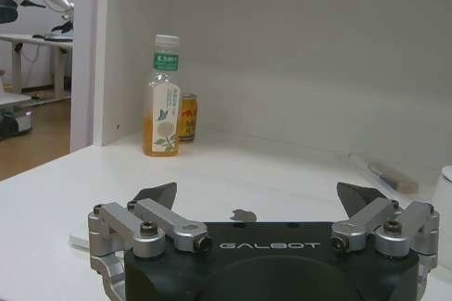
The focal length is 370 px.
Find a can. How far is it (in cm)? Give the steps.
Location: (187, 124)
Endpoints: (185, 141), (190, 93)
Span in pixels = √((190 - 185)² + (141 - 93)²) = 48 px
Real span ≈ 9.3 cm
Distance = focal length × real span / span in pixels = 370 × 9.3 / 48 = 71.7 cm
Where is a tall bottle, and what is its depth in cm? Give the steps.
Location: (162, 94)
Endpoints: (158, 155), (167, 35)
Span in pixels = √((167 - 158)² + (155 - 35)²) = 120 px
Real span ≈ 20.1 cm
Distance = focal length × real span / span in pixels = 370 × 20.1 / 120 = 62.0 cm
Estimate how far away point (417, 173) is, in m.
0.688
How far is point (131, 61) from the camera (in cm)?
68.8
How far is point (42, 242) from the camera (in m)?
0.351
